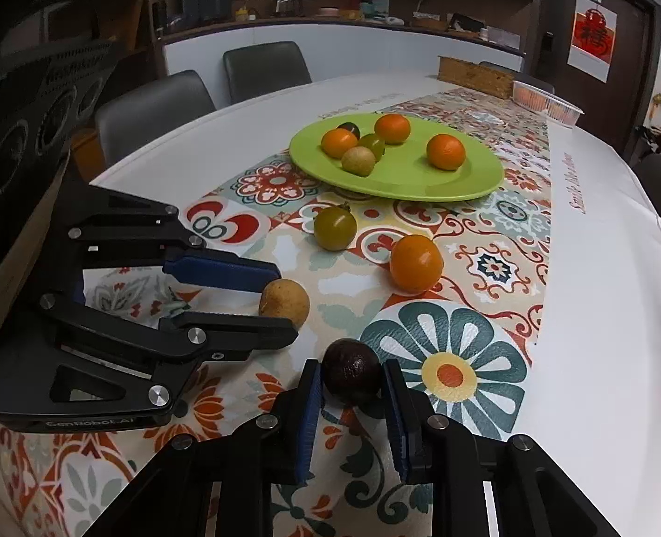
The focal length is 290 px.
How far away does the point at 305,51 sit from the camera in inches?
42.50

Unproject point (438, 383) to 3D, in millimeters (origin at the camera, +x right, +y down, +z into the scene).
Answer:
(52, 55, 123)

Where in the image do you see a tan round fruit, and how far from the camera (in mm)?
(284, 302), 131 mm

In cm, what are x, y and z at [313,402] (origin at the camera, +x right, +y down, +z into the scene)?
(-0.6, 4.6, 9.2)

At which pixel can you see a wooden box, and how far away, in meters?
(476, 76), 0.710 meters

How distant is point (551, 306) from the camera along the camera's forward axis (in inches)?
5.91

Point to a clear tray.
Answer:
(547,101)

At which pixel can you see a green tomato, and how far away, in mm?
[334,228], 174 mm

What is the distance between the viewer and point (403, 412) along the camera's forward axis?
0.08 m

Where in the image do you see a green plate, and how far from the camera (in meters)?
(468, 183), 0.223 meters

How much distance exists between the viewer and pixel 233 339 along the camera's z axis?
4.18 inches

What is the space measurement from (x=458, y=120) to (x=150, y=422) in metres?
0.54

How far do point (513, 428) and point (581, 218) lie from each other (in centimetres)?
26.6

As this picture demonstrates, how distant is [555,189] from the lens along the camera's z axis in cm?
26.5

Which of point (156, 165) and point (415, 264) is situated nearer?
point (415, 264)

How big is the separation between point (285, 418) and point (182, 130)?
526mm

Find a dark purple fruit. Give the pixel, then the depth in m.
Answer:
(352, 370), 0.105 m

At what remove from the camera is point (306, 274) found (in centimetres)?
17.5

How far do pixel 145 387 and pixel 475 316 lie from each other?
0.16 meters

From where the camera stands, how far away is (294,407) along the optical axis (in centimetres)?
8.3

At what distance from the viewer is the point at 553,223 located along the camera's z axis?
21.4cm

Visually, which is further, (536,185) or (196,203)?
(536,185)

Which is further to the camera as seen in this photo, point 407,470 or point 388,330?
point 388,330
